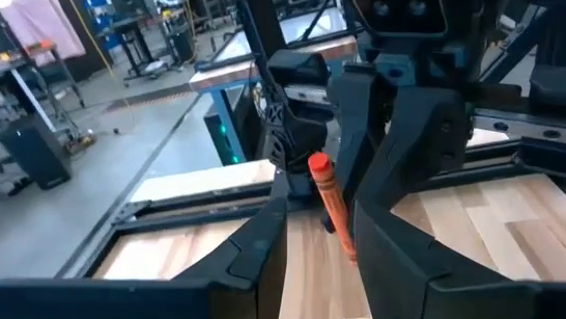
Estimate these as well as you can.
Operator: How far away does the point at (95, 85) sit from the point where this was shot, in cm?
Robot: 582.9
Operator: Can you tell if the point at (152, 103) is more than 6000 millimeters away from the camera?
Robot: no
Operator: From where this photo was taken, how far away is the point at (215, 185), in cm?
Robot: 68.4
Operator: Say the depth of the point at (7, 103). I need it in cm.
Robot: 371.1
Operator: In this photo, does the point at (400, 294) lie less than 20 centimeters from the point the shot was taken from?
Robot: yes
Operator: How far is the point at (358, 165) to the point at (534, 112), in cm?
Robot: 8.3
